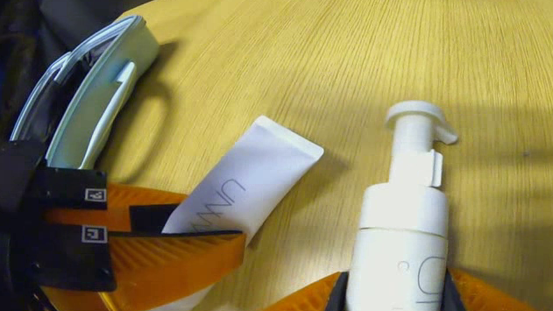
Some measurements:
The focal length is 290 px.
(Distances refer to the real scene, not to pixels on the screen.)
What's the straight distance from the spot at pixel (331, 59) over to the spot at pixel (249, 14)? Round it.
19 cm

Between the spot at pixel (540, 43) and the spot at pixel (202, 215), what's the distance? Round it.
34 cm

Would the spot at pixel (203, 213) be more than 30 cm from the camera in this shot?
no

For this image, determine the depth of the spot at pixel (433, 194). Round it.
12 cm

